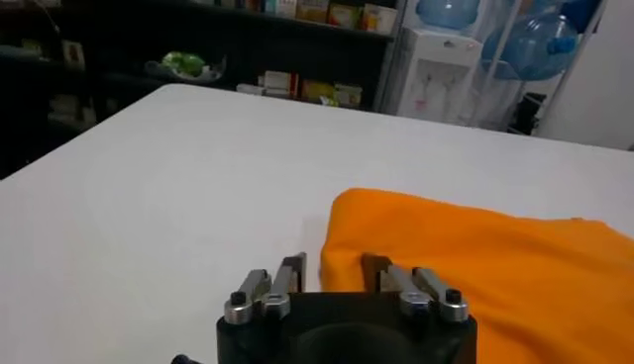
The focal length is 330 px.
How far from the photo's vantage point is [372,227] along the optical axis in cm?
25.6

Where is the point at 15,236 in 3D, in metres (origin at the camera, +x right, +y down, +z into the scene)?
(-0.217, 0.038, 0.231)

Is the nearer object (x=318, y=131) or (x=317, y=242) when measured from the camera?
(x=317, y=242)

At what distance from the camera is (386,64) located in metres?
1.65

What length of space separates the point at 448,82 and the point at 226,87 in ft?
3.50

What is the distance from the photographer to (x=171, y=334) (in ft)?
0.61

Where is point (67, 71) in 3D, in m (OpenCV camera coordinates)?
(-1.208, -0.538, 1.550)

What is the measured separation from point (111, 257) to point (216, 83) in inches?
63.58

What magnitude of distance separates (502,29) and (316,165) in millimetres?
1495

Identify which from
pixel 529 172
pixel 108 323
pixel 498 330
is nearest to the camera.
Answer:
pixel 108 323

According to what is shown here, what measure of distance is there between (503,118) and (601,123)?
1.916 feet

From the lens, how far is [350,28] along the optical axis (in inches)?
62.45

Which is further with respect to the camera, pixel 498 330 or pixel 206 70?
pixel 206 70

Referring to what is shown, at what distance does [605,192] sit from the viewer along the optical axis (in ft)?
1.41

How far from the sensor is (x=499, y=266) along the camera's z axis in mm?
250

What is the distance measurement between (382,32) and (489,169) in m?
1.22

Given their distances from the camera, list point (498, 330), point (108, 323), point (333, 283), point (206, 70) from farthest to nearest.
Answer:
point (206, 70), point (333, 283), point (498, 330), point (108, 323)

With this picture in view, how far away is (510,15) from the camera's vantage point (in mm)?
1358

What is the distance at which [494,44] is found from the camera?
1.49 metres

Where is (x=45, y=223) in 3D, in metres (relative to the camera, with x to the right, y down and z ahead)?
(-0.209, 0.030, 0.246)

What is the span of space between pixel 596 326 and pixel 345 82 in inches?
67.68

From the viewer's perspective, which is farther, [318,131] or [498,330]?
[318,131]

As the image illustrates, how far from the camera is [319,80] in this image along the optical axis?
70.64 inches
